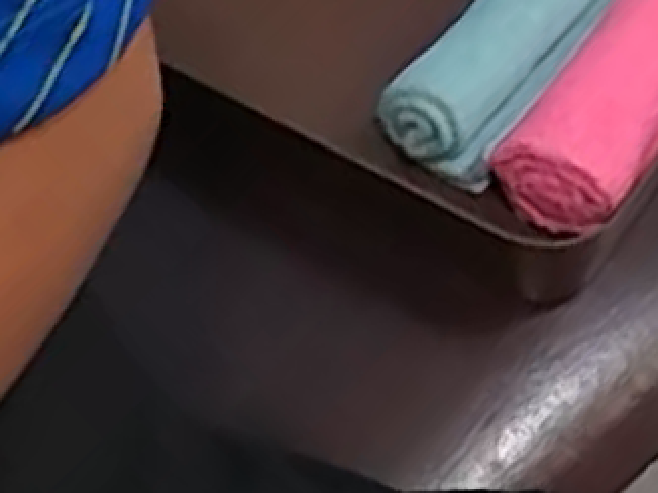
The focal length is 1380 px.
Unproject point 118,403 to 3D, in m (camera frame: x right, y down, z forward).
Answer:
(-0.050, 0.038, 0.340)

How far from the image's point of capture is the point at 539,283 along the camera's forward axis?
17.76 inches

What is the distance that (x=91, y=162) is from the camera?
1.015ft

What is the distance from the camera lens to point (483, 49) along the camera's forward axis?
1.545 ft

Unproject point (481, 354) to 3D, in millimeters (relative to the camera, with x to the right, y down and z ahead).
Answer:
(50, 35, 450)

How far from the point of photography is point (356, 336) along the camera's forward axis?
47.2 cm

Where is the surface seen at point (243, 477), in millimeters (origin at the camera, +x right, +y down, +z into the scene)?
(-20, 55, 335)

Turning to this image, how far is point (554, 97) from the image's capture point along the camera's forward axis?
0.452 metres

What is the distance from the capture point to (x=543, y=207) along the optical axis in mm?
454

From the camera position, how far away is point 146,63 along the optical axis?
32.5 cm

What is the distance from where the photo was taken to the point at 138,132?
0.324 metres

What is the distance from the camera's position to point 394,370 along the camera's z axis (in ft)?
1.520

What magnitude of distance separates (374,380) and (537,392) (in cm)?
5.6

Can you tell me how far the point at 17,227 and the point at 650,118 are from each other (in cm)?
23.8
